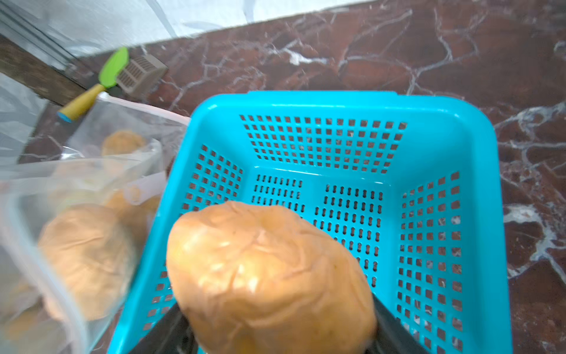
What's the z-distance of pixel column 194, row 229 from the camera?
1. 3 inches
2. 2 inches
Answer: 1
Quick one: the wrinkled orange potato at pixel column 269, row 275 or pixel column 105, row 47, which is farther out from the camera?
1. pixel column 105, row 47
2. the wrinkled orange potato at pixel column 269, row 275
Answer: 1
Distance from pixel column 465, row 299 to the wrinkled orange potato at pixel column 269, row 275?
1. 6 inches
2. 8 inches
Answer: 1
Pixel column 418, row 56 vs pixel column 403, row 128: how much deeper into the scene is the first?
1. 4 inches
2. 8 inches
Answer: 1
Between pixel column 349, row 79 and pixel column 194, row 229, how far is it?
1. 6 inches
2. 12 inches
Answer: 2
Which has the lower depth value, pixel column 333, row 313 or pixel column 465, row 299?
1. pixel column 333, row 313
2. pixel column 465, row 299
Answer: 1
